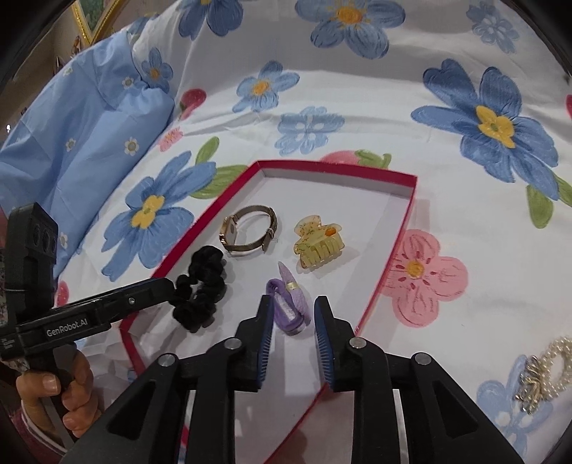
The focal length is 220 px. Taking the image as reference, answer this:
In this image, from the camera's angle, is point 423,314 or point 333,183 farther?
point 333,183

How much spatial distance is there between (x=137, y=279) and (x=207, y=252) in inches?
5.28

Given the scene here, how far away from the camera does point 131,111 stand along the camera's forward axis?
41.4 cm

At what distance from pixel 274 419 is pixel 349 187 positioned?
0.745 feet

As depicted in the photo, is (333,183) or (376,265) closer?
(376,265)

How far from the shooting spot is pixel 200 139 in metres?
0.40

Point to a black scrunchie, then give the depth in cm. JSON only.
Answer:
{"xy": [202, 289], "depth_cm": 19.2}

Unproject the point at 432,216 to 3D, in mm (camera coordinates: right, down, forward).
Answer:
(131, -26, 171)

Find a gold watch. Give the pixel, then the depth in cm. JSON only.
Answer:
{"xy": [247, 230], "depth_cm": 23.9}

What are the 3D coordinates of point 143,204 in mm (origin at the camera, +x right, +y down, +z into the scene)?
(-282, -77, 350)

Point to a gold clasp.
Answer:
(543,368)

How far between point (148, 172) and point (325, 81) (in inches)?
16.62

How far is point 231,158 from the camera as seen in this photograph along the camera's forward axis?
0.33 m

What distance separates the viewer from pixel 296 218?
0.23 metres

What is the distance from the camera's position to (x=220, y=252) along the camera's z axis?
21.5 cm

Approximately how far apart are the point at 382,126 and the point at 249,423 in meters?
0.35

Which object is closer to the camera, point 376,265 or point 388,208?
point 376,265

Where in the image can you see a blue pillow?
[82, 143]

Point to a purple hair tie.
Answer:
(291, 303)

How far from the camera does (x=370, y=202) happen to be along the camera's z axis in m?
0.21

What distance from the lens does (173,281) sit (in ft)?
0.76

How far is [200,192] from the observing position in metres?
0.30

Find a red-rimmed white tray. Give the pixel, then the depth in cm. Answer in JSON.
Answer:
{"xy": [411, 180], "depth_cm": 17.7}
